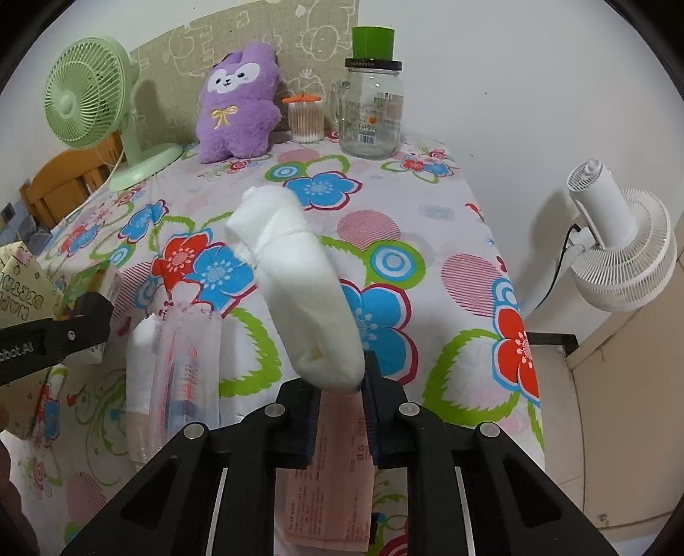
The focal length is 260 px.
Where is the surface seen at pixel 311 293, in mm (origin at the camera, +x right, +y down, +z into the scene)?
(-9, 0, 82)

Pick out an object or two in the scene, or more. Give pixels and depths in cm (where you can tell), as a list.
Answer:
- glass jar (371, 111)
- pink leaflet (329, 478): 9.7 cm
- cotton swab jar (306, 117): 33.3 cm
- white fan (620, 252)
- green fan (94, 99)

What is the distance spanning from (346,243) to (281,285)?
0.132 metres

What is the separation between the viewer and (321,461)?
101 mm

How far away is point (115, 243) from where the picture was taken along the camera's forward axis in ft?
0.737

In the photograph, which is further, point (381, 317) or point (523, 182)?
point (523, 182)

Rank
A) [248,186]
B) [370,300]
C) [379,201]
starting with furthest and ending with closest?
[248,186] → [379,201] → [370,300]

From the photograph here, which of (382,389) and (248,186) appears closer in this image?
(382,389)

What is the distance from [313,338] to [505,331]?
142mm

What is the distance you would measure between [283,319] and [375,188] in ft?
0.737

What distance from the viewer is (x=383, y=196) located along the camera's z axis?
0.256 metres

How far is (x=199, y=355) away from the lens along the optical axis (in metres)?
0.128

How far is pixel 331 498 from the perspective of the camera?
0.301 feet

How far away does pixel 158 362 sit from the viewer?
0.115m

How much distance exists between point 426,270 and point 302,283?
0.435 feet

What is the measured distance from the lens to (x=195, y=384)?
11.5cm

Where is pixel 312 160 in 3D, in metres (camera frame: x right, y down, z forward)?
(-0.037, -0.176, 0.316)

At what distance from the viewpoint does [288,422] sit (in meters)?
0.075
